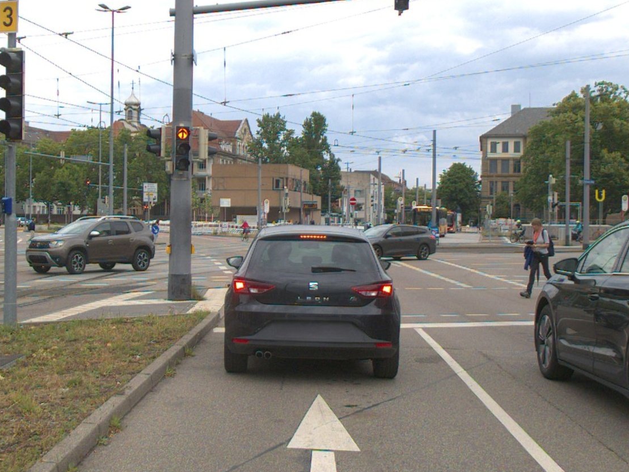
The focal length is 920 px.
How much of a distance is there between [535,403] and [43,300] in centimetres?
1191

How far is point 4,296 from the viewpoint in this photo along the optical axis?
18255 mm

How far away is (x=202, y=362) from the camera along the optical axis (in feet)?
31.4

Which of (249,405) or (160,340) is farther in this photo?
(160,340)

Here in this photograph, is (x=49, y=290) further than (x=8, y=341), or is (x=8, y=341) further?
(x=49, y=290)

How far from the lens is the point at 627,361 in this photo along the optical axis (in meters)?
7.49

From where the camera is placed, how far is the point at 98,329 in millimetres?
11544

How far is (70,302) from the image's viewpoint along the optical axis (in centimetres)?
1700

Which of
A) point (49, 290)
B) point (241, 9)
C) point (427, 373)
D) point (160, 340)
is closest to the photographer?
point (427, 373)

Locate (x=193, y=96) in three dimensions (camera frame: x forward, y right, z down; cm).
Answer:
(1735, -233, -254)

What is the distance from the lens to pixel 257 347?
864 cm

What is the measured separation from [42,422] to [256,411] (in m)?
1.75

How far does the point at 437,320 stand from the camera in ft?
48.6

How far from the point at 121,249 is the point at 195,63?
1189 centimetres

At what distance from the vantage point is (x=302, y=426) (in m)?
6.85

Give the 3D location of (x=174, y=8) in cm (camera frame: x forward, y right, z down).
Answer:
(1738, -269, -417)

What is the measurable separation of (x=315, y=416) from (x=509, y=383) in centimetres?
264

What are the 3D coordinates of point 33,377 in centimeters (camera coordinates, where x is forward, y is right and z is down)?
(798, -249, 120)

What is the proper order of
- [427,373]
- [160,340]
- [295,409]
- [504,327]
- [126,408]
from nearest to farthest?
[126,408]
[295,409]
[427,373]
[160,340]
[504,327]

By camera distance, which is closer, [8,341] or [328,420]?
[328,420]

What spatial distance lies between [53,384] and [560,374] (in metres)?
5.02

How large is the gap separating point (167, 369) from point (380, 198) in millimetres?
61002

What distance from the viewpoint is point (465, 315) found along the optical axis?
52.0 feet
